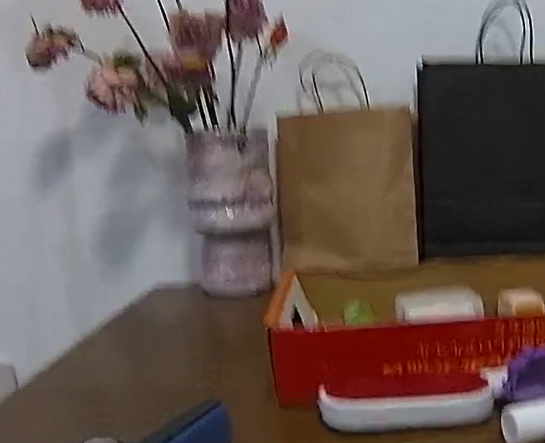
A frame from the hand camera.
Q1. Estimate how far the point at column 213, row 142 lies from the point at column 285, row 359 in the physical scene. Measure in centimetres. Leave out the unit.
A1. 46

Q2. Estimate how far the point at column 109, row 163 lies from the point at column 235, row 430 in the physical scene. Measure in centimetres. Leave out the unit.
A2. 69

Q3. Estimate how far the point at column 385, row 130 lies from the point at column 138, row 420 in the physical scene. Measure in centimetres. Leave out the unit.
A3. 57

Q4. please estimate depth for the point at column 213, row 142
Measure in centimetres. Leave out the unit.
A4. 88

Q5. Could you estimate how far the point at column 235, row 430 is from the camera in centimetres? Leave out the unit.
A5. 47

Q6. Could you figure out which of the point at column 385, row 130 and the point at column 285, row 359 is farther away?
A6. point at column 385, row 130

